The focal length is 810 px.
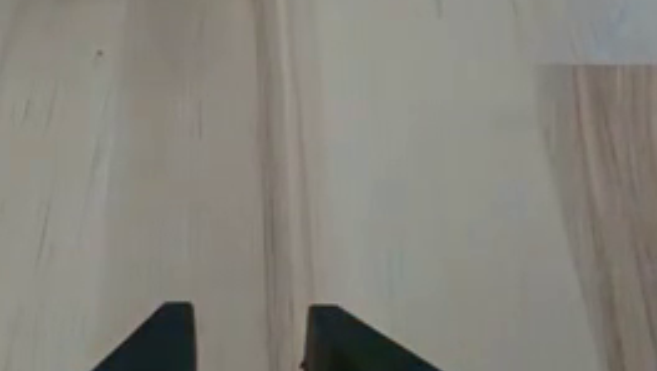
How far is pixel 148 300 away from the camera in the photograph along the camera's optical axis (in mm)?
171

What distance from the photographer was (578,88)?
218mm

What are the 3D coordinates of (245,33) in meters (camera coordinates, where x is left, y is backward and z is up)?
(0.023, -0.218, 0.041)

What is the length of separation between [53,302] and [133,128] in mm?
50

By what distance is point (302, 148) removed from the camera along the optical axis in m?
0.198

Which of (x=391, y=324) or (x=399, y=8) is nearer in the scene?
(x=391, y=324)

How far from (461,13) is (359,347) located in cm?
15.4

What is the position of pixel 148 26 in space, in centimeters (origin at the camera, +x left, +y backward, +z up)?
(4.9, -21.2, 4.3)

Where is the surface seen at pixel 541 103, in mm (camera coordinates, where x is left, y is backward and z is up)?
(-51, -214, 20)

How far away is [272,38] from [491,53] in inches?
2.23

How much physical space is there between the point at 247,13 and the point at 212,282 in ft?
0.272

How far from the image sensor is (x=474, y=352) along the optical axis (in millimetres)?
176

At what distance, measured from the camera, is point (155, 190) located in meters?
0.186

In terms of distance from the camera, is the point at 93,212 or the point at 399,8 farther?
the point at 399,8

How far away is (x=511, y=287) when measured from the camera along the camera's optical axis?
185mm

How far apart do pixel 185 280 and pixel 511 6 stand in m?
0.119

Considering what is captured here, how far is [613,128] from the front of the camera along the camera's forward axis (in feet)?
0.695

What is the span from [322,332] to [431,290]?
87 mm

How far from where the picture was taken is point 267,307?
0.572ft

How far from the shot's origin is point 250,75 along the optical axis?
20.9cm

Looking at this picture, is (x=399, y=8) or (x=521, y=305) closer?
(x=521, y=305)
